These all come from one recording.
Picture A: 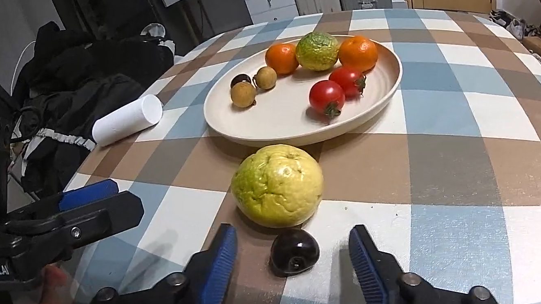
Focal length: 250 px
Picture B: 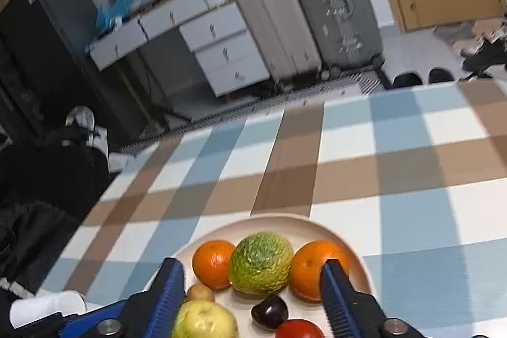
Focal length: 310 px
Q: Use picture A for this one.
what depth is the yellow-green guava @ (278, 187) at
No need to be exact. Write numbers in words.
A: One hundred thirty-two millimetres
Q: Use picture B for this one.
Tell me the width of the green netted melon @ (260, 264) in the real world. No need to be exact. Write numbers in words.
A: Forty-six millimetres
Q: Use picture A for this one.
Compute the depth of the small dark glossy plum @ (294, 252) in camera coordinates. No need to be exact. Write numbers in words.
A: One hundred twenty-seven millimetres
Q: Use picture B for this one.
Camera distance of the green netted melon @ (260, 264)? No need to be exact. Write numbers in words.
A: Two hundred twenty-two millimetres
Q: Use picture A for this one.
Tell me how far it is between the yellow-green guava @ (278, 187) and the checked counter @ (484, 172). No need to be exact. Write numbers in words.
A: One hundred forty-eight millimetres
